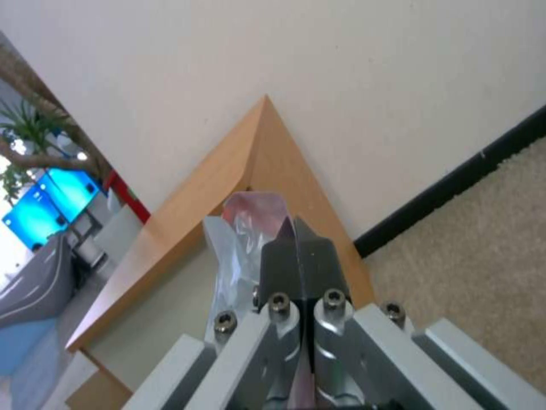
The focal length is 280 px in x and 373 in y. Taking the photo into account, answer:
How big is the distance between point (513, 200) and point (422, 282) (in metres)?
0.231

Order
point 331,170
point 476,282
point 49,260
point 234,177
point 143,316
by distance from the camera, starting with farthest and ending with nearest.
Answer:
point 49,260
point 331,170
point 476,282
point 143,316
point 234,177

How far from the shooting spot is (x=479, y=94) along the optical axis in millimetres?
613

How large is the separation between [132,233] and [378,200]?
0.905m

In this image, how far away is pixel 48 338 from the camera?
430.4cm

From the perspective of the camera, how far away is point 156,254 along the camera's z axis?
0.394 m

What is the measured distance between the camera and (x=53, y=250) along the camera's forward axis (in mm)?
4685

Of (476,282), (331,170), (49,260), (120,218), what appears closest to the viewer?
(476,282)

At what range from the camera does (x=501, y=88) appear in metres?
0.605

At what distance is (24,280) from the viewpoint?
4.472 meters

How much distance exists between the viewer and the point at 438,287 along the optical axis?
59.9cm

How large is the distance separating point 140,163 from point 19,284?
537.5 cm

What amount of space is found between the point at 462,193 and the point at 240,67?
1.943 ft

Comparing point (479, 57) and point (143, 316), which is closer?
point (143, 316)

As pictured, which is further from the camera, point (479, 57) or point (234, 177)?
point (479, 57)

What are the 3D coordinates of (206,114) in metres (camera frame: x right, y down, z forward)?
(-0.157, -0.164, 0.656)

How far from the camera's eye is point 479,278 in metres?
0.554

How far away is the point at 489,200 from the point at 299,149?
447mm

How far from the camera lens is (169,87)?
637 millimetres

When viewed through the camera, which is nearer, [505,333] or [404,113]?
[505,333]

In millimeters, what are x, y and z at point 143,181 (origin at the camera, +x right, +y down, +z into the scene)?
(-343, -50, 736)

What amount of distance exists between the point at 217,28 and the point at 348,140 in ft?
1.146

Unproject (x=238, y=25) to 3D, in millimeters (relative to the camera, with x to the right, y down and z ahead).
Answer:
(-73, -284, 581)
